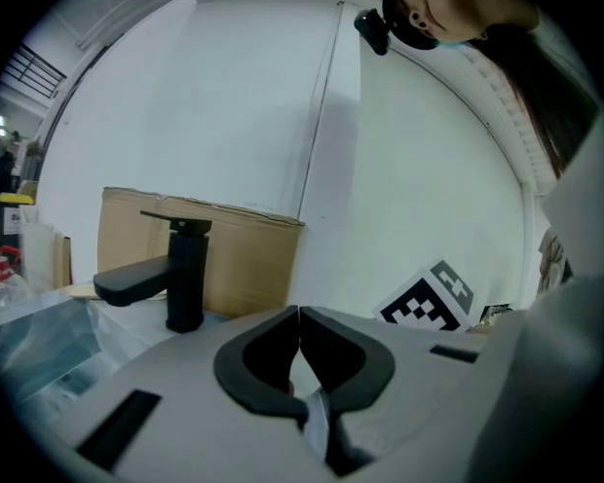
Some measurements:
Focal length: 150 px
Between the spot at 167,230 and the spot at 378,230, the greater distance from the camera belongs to the spot at 378,230.
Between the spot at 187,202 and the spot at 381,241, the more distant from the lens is the spot at 381,241.
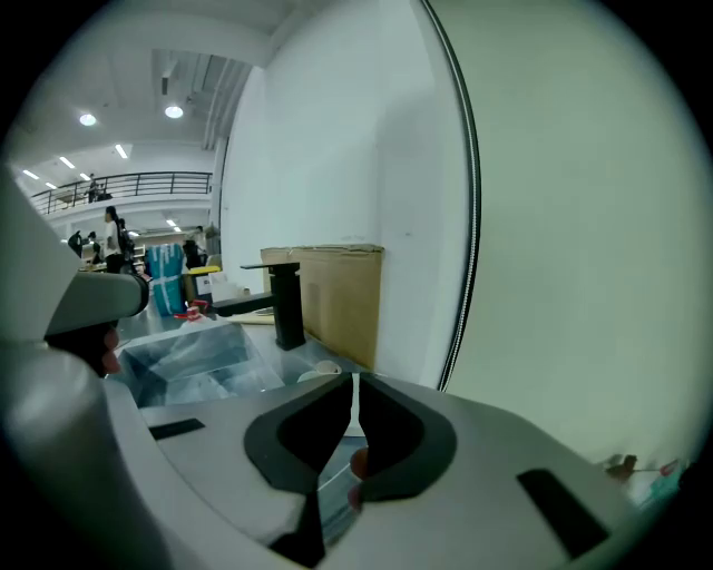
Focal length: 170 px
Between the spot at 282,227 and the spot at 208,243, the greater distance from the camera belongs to the spot at 208,243.
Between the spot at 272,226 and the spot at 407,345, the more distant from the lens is the spot at 272,226.
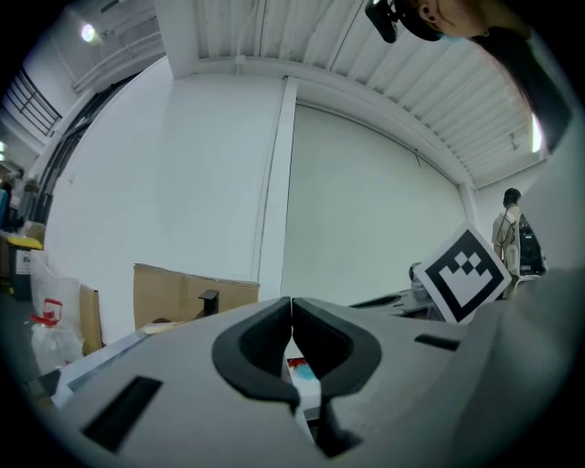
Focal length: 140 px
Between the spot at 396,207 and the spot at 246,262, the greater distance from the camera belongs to the spot at 396,207.
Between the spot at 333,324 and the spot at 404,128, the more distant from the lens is the spot at 404,128.
